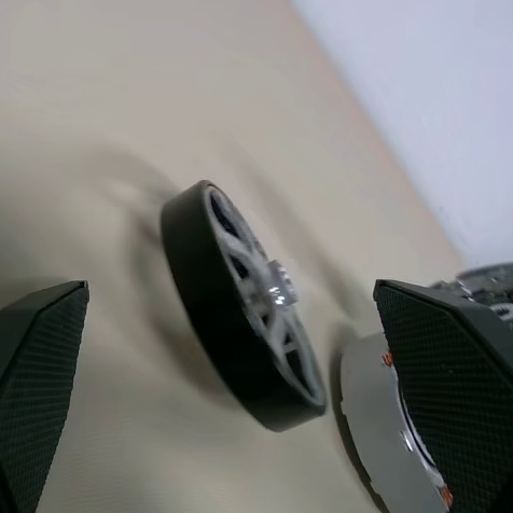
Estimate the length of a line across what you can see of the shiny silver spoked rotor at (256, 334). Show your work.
Real span: about 7.4 cm
Edges: (185, 191), (300, 422)
Apparent span = sqrt((300 - 185)^2 + (422 - 191)^2) = 258 px
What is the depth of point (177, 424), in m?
0.12
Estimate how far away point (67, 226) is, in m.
0.13
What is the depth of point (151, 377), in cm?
12.1
